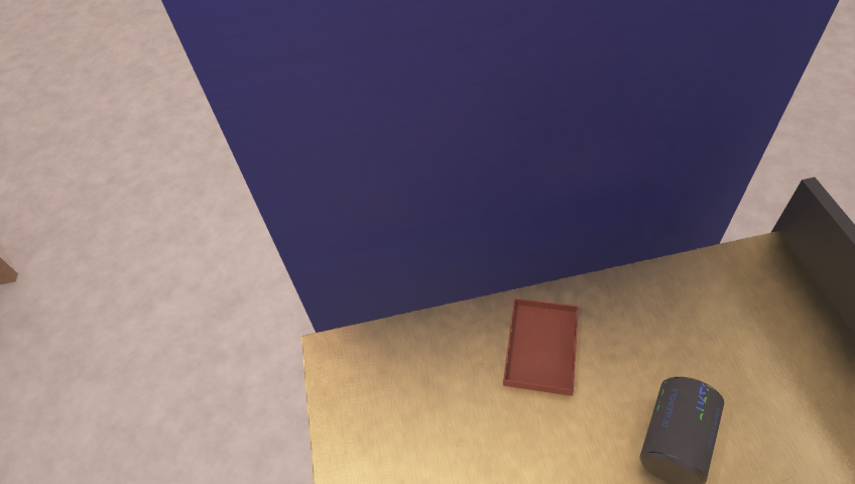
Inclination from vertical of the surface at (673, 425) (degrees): 65
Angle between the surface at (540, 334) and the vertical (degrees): 90
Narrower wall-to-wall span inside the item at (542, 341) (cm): 8.8
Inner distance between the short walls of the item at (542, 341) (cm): 12.7
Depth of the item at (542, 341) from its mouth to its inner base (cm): 1.5
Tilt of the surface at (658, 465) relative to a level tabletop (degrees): 90
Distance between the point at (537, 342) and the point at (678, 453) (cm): 23.7
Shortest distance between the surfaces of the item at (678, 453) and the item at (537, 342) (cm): 9.9
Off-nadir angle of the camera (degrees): 38
